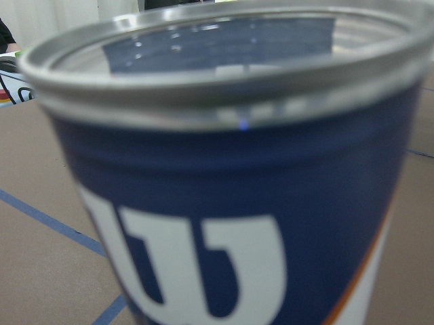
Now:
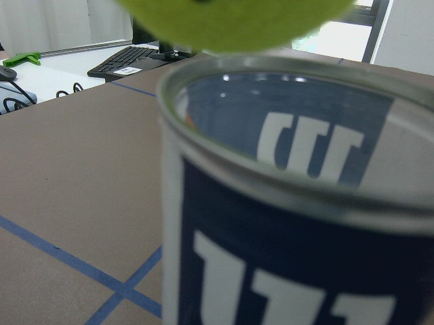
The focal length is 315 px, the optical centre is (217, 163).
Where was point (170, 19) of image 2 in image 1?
moved
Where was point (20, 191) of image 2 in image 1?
[39, 177]
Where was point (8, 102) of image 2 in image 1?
[23, 92]
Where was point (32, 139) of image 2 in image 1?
[49, 127]
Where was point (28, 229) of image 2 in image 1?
[48, 214]
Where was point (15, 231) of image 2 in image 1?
[36, 216]
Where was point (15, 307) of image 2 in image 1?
[40, 290]
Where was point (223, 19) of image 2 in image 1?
moved
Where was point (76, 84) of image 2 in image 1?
hidden
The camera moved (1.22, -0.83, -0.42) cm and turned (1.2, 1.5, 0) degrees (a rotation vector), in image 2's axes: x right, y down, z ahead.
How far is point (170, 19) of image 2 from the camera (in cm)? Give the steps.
In image 1: it moved, so can't triangulate
Depth by eye ≈ 9.5 cm
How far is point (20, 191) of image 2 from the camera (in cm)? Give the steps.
In image 1: (39, 177)
Lens distortion: small
With the camera's turn undone = (39, 177) rotated by (-1.2, -1.5, 0) degrees = (28, 184)
Disparity in x = 28 - 20 = 8 px, too small to triangulate
Depth by eye ≈ 36.0 cm
